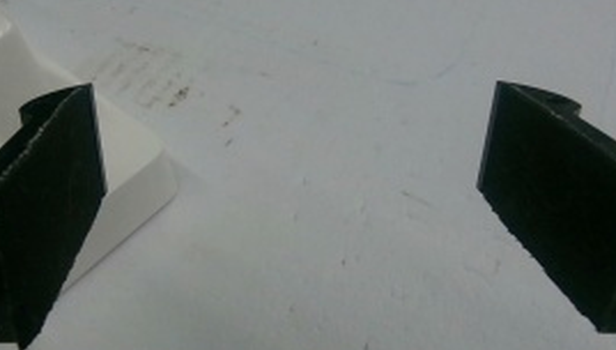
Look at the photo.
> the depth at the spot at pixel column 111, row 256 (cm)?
19.9 cm
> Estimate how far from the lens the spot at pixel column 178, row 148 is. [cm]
23.5 cm
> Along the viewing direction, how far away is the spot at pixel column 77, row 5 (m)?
0.313 m
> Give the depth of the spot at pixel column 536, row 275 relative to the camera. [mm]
200 mm
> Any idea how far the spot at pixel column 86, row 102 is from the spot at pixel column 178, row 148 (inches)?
5.5 in
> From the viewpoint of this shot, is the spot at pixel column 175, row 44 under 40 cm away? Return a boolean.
true
